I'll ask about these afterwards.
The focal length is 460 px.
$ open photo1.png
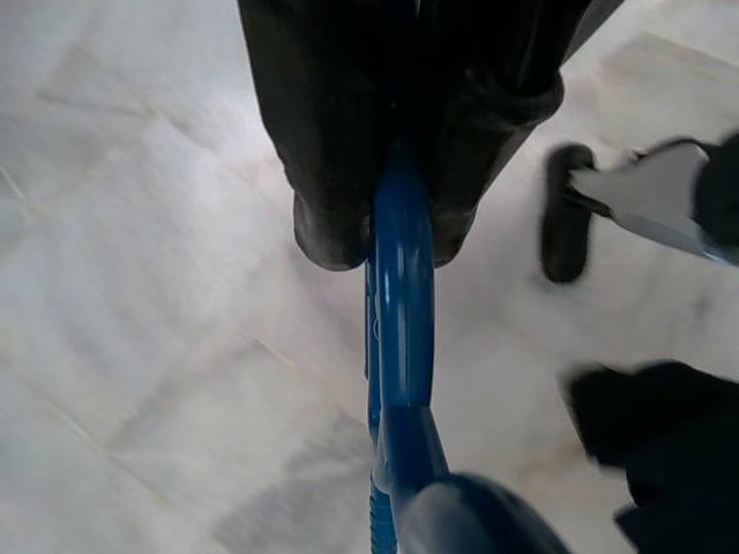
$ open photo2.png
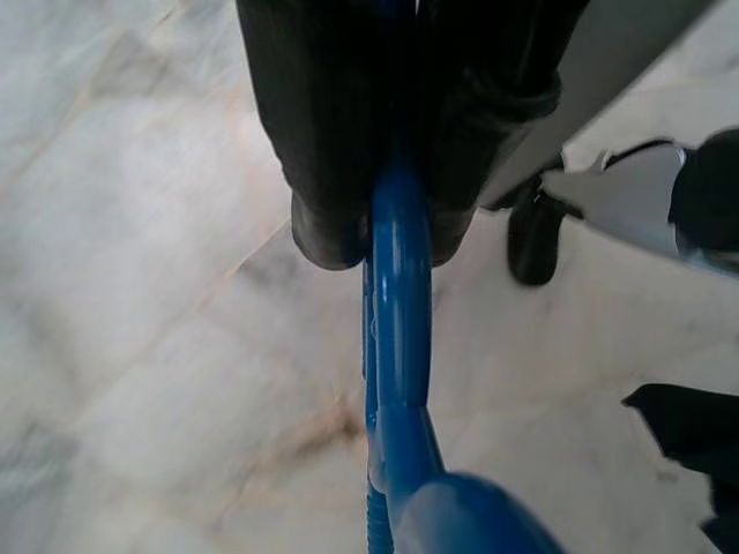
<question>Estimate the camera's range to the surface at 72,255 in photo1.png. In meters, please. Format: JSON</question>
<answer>{"answer_m": 0.632}</answer>
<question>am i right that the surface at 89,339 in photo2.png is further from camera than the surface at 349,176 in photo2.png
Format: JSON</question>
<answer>{"answer": true}</answer>
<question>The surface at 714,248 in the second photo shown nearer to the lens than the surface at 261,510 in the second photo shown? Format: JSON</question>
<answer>{"answer": true}</answer>
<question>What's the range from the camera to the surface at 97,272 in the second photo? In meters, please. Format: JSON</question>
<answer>{"answer_m": 0.602}</answer>
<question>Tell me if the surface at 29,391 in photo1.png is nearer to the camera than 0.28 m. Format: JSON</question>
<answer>{"answer": false}</answer>
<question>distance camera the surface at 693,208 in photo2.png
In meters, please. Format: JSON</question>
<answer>{"answer_m": 0.318}</answer>
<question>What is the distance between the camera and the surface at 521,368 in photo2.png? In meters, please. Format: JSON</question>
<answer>{"answer_m": 0.633}</answer>
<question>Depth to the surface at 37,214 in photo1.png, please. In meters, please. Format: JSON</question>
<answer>{"answer_m": 0.630}</answer>
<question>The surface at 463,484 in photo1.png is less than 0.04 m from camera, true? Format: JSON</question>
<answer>{"answer": false}</answer>
